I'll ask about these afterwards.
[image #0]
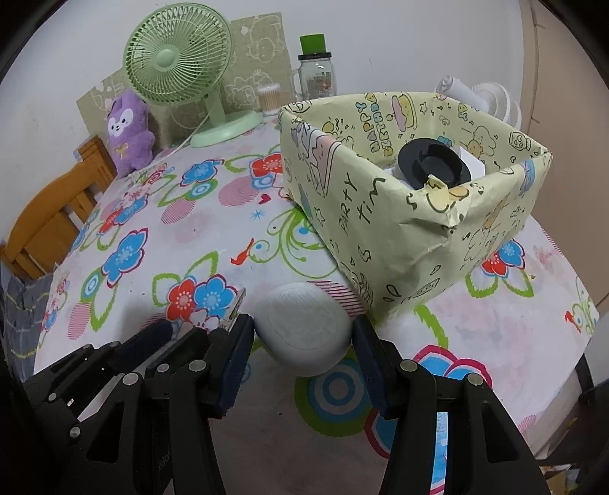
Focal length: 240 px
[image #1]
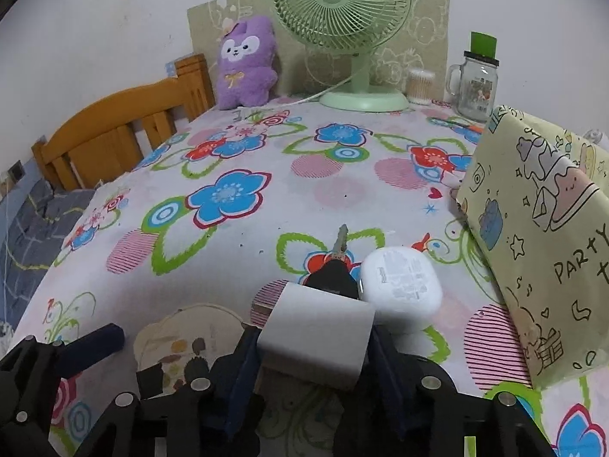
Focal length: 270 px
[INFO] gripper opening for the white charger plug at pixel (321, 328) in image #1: 44 millimeters.
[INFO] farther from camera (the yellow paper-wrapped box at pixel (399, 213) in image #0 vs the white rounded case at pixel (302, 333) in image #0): The white rounded case.
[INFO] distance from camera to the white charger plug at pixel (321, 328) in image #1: 111 millimeters.
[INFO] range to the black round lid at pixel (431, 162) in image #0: 158 millimeters.
